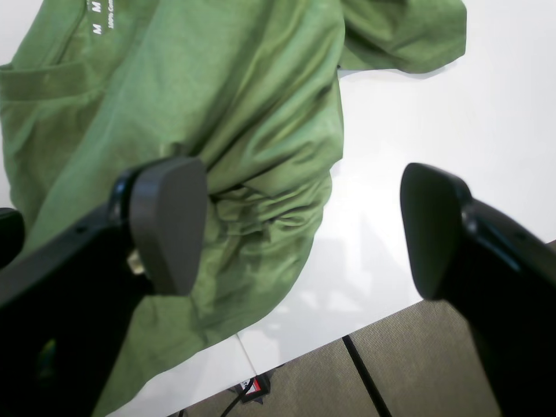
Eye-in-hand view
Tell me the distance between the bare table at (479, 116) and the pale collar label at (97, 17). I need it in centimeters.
~30.7 centimeters
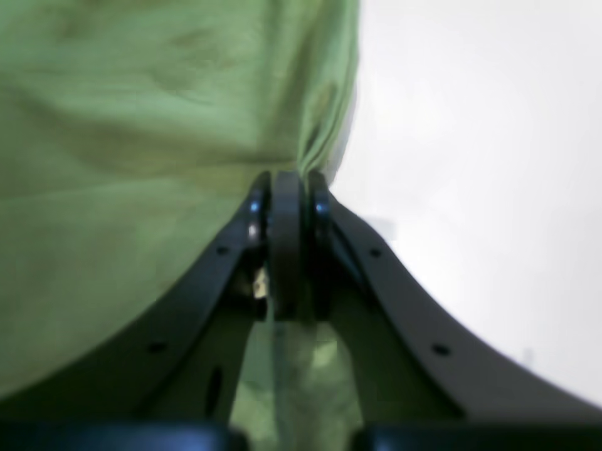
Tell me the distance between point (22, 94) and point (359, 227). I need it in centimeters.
~15.5 centimeters
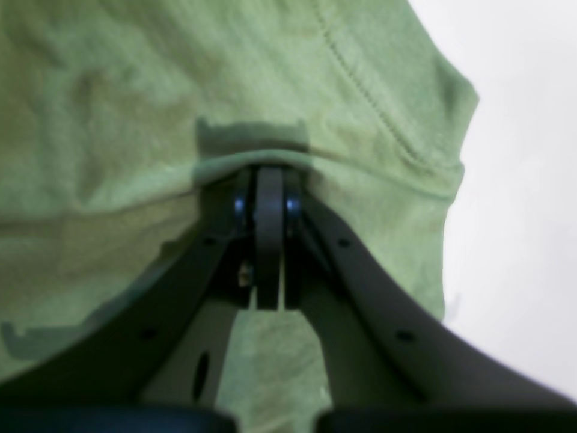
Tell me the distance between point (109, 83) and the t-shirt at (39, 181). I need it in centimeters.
~3.5 centimeters
